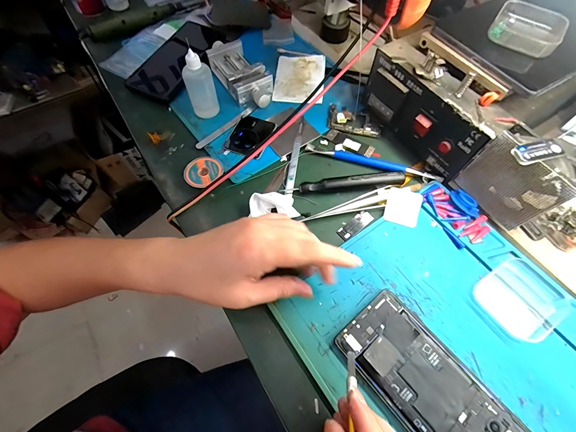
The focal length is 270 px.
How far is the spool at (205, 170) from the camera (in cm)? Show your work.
Opposite edges: (186, 183), (216, 160)
True span across the view ≈ 4.5 cm
Span in pixels = sqrt((216 - 186)^2 + (183 - 160)^2) = 38 px
Depth = focal length * true span / span in pixels = 270 * 4.5 / 38 = 32.0 cm
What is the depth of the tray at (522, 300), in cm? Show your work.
Opposite edges: (491, 270), (552, 331)
True span across the view ≈ 8.3 cm
Span in pixels = sqrt((552 - 491)^2 + (331 - 270)^2) = 86 px
Depth = focal length * true span / span in pixels = 270 * 8.3 / 86 = 26.1 cm
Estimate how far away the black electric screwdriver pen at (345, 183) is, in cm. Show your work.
Opposite edges: (297, 189), (406, 176)
True span across the view ≈ 12.8 cm
Span in pixels = sqrt((406 - 297)^2 + (189 - 176)^2) = 110 px
Depth = focal length * true span / span in pixels = 270 * 12.8 / 110 = 31.4 cm
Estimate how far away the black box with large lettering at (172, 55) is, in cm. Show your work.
Opposite edges: (142, 95), (211, 27)
True span across the view ≈ 15.2 cm
Span in pixels = sqrt((211 - 142)^2 + (95 - 27)^2) = 97 px
Depth = focal length * true span / span in pixels = 270 * 15.2 / 97 = 42.3 cm
